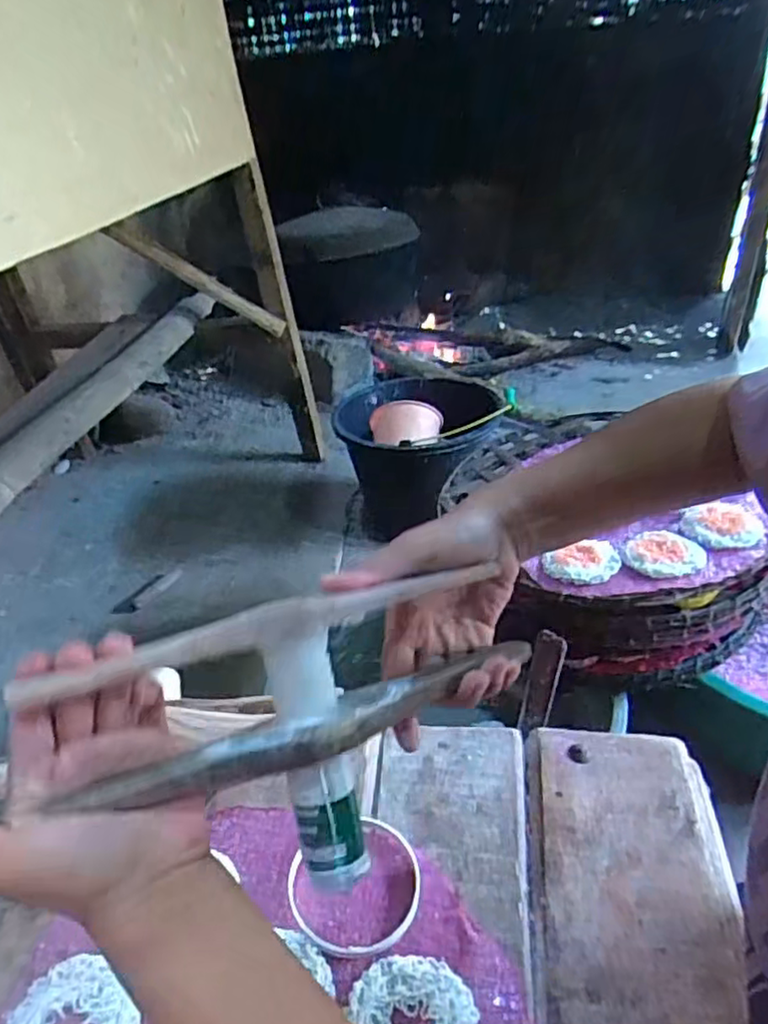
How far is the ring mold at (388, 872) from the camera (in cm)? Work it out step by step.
Endpoints: (363, 817), (362, 959)
Physical span ≈ 9.7 cm
Span in the image = √((363 − 362)² + (959 − 817)²) = 142 px
Focal length ≈ 650 px
Distance from the camera = focal length × physical span / span in the image = 650 × 9.7 / 142 = 44.4 cm
